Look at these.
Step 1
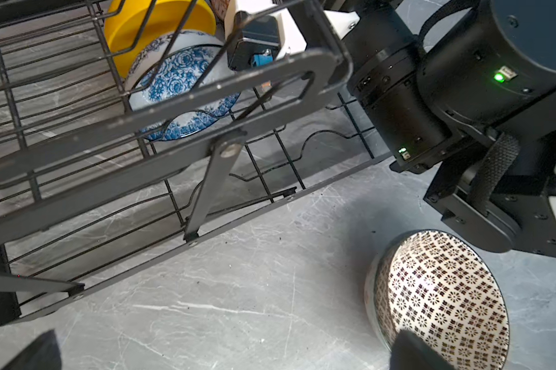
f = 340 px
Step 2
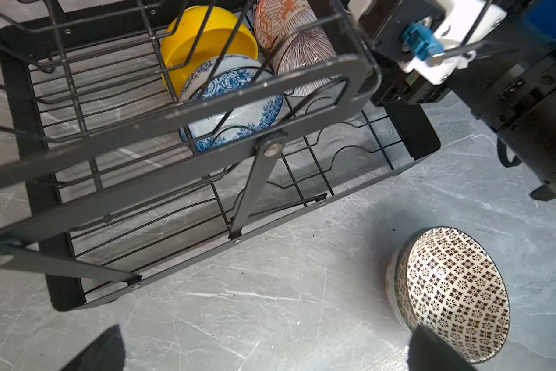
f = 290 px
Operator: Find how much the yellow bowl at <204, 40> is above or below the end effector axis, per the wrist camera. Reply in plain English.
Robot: Moving 6.8 centimeters up aligns it.
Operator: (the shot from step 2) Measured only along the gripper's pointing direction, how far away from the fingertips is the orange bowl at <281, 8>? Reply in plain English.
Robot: It's 31.2 centimeters.
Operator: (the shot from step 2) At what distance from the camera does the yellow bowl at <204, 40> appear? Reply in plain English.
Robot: Maybe 29.1 centimeters.
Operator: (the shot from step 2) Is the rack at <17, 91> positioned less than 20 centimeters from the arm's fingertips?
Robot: No.
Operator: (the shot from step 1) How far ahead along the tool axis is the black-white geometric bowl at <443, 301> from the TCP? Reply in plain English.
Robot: Approximately 17.3 centimeters.
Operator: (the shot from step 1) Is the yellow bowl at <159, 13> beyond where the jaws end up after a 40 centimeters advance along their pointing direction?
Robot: No.
